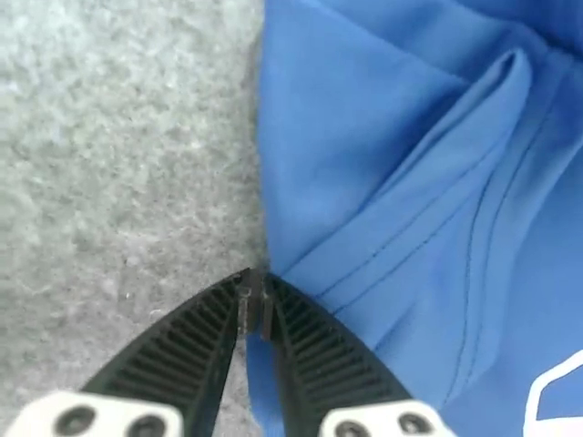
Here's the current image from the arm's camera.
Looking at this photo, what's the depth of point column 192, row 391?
It's roughly 8.2 centimeters from the lens.
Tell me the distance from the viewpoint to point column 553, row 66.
11.8 centimeters or so.
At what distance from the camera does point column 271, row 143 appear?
Close to 11.4 centimeters.
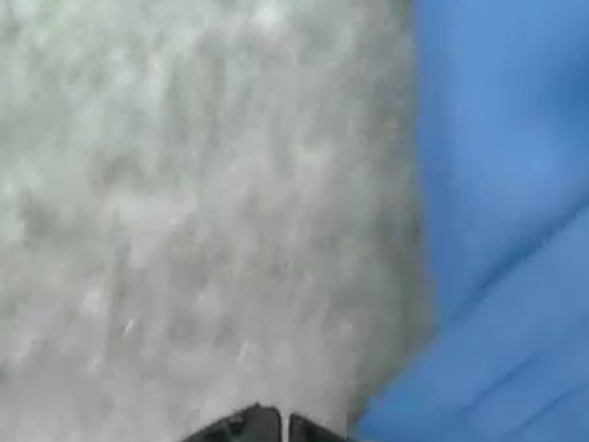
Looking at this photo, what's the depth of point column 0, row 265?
It's roughly 12.9 centimeters from the lens.
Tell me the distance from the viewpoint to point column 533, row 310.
11.5 centimeters or so.
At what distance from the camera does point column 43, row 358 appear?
Close to 13.5 centimeters.
